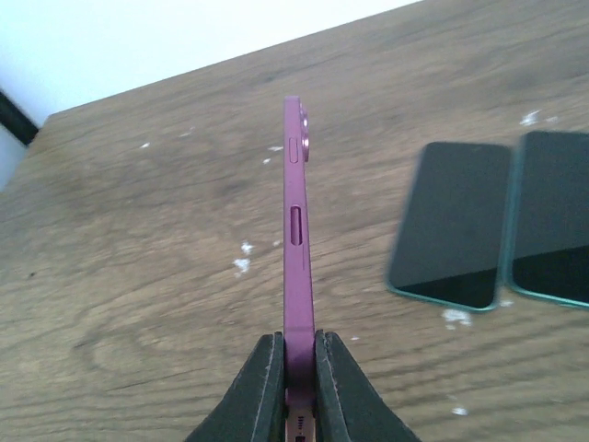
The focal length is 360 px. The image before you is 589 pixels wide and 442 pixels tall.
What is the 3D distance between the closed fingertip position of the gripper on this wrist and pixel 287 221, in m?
0.041

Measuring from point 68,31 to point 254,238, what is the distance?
1.434 ft

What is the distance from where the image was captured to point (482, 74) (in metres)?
0.364

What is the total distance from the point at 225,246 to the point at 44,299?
0.183 m

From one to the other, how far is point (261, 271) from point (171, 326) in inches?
3.21

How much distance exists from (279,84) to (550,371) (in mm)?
402

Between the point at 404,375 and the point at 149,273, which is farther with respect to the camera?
the point at 149,273

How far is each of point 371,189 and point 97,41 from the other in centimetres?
46.3

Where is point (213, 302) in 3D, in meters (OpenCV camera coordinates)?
(-0.066, 0.061, 0.283)

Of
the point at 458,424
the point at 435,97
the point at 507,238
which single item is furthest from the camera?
the point at 435,97

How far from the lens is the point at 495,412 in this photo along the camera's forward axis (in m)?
0.193

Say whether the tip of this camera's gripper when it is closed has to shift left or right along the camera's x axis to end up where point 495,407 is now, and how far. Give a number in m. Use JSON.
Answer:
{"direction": "right", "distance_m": 0.107}

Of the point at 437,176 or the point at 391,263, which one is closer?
the point at 391,263

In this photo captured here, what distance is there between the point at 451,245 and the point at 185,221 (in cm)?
23.7

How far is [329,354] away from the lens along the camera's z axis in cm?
7.7

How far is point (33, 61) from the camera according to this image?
525mm

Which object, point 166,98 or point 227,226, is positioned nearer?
point 227,226

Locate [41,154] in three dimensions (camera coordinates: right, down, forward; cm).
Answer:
(-36.8, -10.0, 51.1)

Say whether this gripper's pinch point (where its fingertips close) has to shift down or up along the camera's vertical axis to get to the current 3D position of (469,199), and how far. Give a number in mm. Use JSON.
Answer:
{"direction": "up", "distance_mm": 53}

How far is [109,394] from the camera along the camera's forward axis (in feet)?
0.847

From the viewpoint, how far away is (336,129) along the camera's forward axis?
1.219ft

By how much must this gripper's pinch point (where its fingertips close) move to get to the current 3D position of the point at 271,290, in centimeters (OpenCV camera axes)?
(-2.1, 1.6, 18.0)

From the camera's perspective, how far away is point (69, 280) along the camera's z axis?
34.0cm

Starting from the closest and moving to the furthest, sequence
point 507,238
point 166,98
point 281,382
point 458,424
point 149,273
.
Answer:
point 281,382 < point 458,424 < point 507,238 < point 149,273 < point 166,98

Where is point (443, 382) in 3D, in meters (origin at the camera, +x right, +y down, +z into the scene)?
(0.084, 0.092, 0.208)

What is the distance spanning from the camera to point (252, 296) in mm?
277

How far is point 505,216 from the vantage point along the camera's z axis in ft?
0.822
